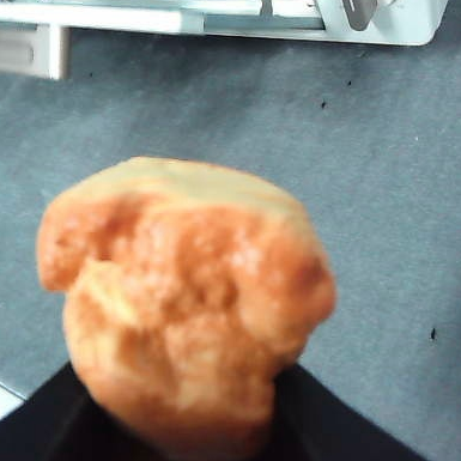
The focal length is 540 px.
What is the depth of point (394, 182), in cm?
32.3
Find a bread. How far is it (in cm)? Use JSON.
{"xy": [187, 298], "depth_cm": 7.8}
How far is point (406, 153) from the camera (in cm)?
32.7
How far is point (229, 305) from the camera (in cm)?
7.9
